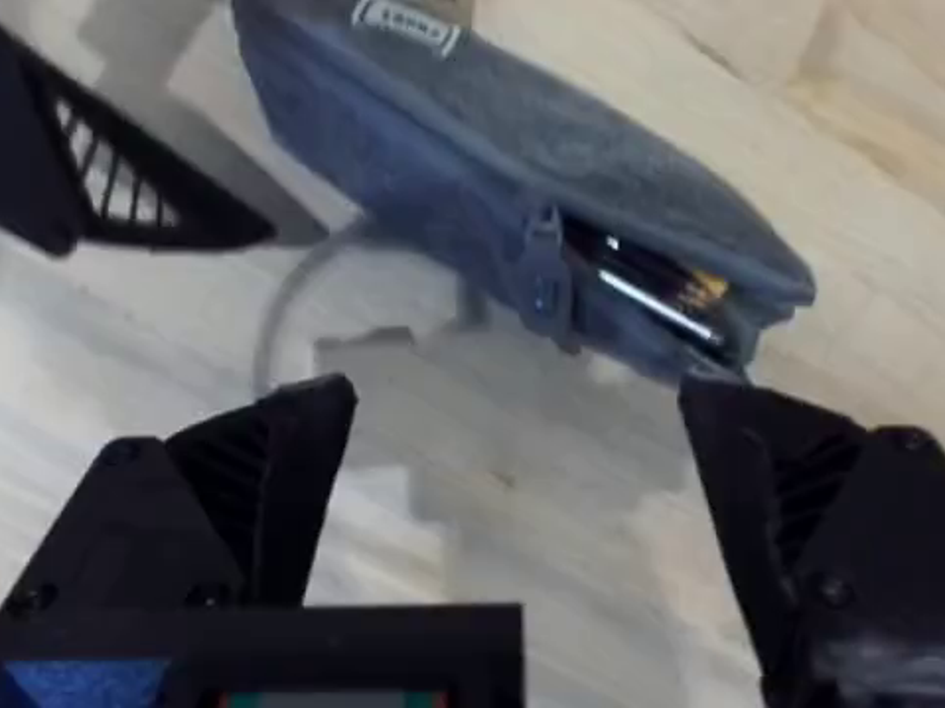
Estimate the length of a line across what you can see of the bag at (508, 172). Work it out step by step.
Physical size ≈ 8.2 cm
Edge pixels: (453, 267), (562, 81)
Size in the image = √((562 − 453)² + (267 − 81)²) = 216 px
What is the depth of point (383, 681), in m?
0.094
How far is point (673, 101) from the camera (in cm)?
31.8
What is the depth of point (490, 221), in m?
0.235
